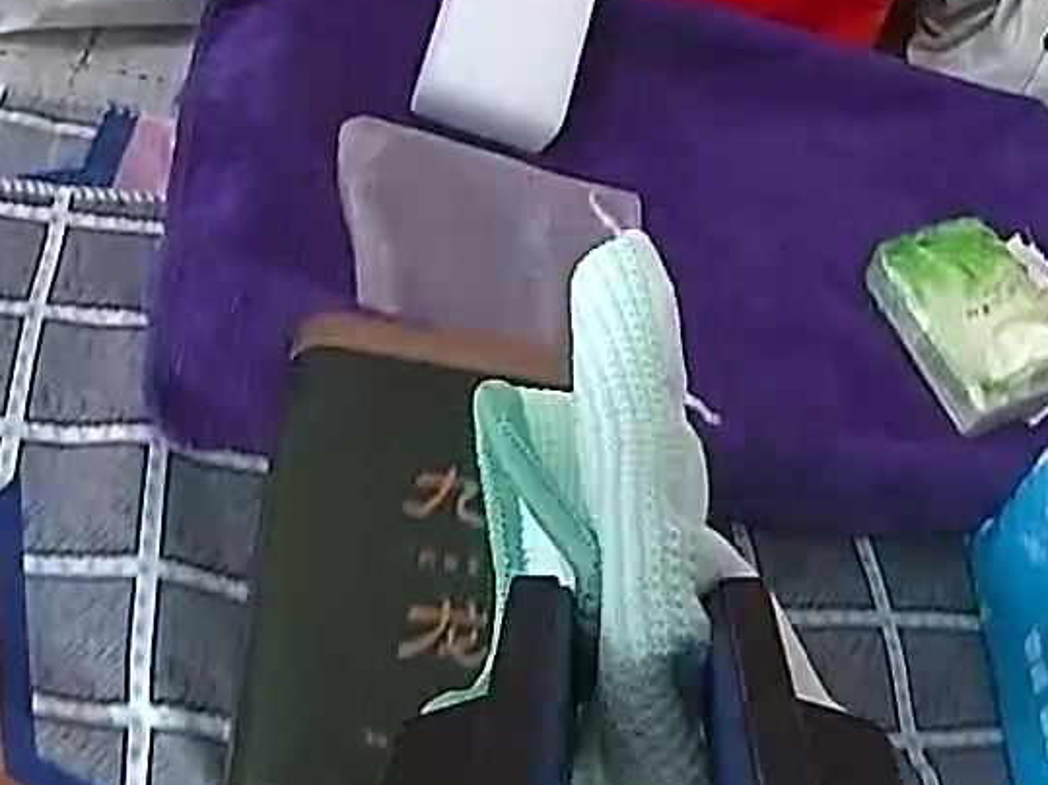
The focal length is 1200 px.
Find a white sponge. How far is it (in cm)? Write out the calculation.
Location: (512, 32)
Endpoints: (437, 6), (582, 51)
Size in pixels = sqrt((582 - 437)^2 + (51 - 6)^2) = 152 px
True size: about 5.3 cm
Distance from the camera = focal length * true size / size in pixels = 1200 * 5.3 / 152 = 41.8 cm
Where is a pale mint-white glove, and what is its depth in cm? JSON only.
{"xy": [634, 440], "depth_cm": 12.2}
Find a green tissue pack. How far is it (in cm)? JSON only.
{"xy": [984, 323], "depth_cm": 40.7}
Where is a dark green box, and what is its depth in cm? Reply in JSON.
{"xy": [362, 576], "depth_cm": 24.0}
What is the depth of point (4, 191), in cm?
33.9
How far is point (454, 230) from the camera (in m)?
0.37
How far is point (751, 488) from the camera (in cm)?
34.4
